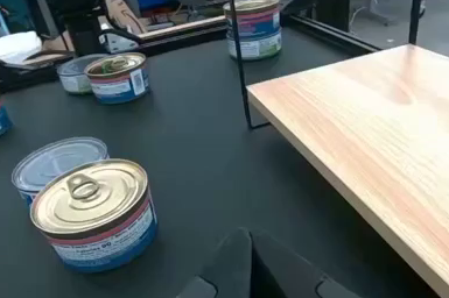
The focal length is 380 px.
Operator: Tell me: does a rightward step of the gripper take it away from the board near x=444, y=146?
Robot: nope
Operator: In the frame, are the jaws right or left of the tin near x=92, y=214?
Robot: right
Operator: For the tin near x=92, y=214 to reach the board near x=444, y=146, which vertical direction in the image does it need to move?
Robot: up
